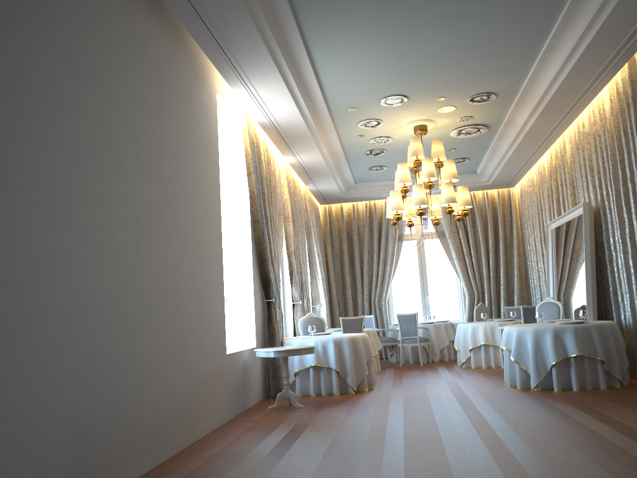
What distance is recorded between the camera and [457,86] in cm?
800

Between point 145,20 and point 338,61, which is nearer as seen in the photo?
point 145,20

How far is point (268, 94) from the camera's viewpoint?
23.7ft

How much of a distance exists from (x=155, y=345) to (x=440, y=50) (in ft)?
16.0

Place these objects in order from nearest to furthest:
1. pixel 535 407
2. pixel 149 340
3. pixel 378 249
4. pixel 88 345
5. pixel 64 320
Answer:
pixel 64 320, pixel 88 345, pixel 149 340, pixel 535 407, pixel 378 249

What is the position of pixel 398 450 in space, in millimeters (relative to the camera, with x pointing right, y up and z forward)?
(663, -1758, 4578)

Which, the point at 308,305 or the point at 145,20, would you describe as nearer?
the point at 145,20

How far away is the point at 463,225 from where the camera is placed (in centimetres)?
1419

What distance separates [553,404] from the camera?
6237mm

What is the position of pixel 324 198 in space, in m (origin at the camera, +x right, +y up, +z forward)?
(0.15, 1.01, 13.86)

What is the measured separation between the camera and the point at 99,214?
13.2ft

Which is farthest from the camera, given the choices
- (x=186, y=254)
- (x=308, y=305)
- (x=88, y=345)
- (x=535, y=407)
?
(x=308, y=305)

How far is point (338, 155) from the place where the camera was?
1088 cm

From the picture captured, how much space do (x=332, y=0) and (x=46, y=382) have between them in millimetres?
4399

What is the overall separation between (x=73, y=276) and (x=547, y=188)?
32.9 feet

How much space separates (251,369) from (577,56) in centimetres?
579

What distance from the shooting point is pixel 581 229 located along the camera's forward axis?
8.77 m

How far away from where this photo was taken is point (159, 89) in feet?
17.3

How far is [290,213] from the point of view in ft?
34.2

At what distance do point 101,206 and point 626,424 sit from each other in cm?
490

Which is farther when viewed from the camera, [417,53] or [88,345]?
[417,53]

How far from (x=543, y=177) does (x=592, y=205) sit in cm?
297

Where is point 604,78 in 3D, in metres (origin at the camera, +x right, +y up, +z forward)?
(3.84, 2.15, 7.40)
